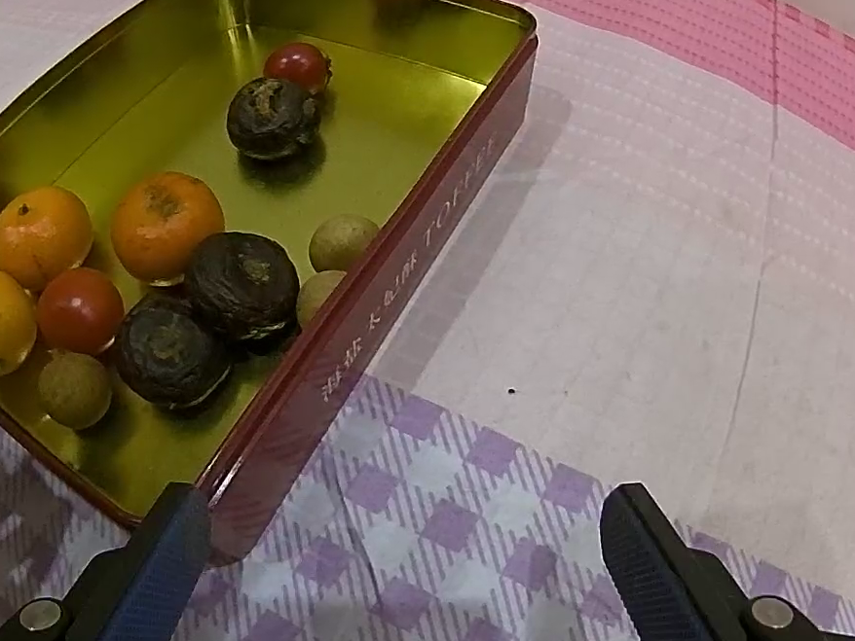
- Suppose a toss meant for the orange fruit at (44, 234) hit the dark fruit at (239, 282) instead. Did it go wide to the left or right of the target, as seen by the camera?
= right
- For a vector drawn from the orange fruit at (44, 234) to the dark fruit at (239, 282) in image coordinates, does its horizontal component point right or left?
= right
